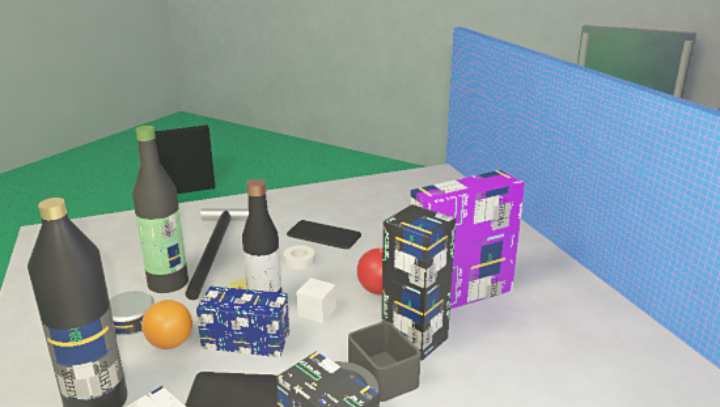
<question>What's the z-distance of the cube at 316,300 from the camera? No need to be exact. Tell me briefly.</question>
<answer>The cube at 316,300 sits about 1014mm away.</answer>
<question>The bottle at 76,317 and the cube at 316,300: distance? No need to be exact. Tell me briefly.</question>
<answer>roughly 387mm</answer>
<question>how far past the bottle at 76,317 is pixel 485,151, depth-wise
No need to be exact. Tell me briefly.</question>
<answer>Approximately 712mm.</answer>
